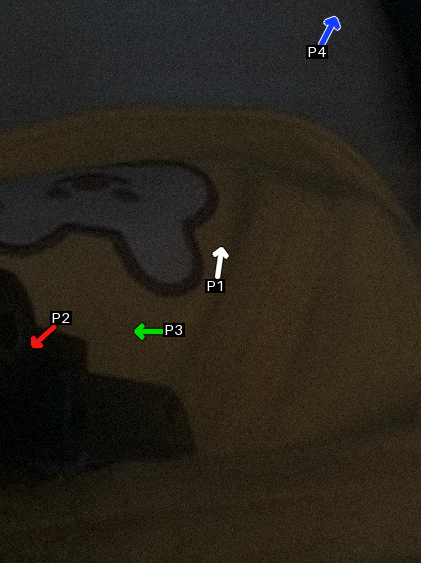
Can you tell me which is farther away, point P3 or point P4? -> point P4
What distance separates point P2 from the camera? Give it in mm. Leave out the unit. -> 76
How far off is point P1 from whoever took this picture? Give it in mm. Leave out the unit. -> 138
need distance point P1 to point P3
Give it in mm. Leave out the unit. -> 23
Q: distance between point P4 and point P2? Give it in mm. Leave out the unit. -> 446
